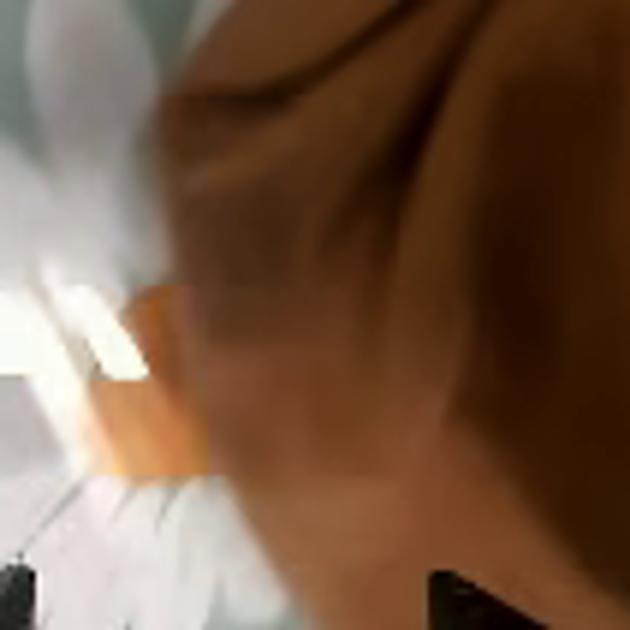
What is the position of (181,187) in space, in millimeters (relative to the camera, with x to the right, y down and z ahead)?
(-16, -15, 167)

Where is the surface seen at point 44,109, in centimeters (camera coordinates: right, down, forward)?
(-2.9, -2.2, 15.2)

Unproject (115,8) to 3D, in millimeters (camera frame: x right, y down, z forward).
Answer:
(-21, -32, 151)

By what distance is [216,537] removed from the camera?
0.690 ft

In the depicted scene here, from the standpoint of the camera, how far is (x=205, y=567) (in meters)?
0.213

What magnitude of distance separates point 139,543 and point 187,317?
39mm

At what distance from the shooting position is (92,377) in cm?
17.7

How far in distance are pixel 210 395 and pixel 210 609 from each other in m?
0.046

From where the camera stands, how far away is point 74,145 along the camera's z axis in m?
0.156

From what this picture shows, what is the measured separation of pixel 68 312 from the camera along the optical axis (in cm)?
16.9

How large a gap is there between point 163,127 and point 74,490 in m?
0.053

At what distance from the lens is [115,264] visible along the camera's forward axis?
0.554 feet

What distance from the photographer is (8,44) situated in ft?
0.477

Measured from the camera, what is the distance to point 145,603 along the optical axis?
209mm

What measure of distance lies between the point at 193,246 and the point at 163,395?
0.023 metres

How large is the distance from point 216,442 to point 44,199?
52 mm

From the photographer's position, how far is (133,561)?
0.202 m
